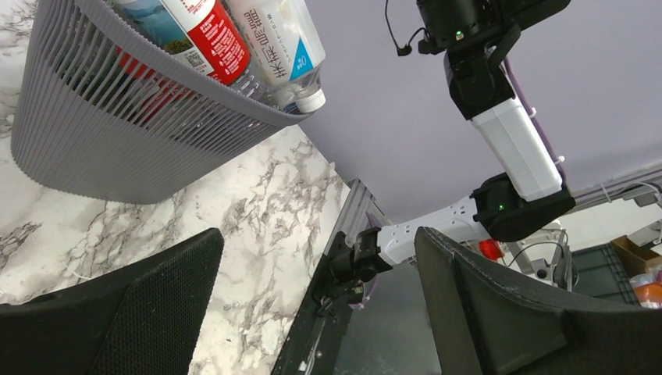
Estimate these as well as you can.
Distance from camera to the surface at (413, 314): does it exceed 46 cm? Yes
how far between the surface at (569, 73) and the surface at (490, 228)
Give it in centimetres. Just about 38.9 cm.
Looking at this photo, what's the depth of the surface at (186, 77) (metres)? Approximately 0.255 m.
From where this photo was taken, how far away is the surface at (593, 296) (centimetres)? Its depth is about 221.0 cm.
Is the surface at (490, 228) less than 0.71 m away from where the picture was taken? Yes
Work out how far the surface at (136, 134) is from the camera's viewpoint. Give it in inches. 12.6 in from the camera.
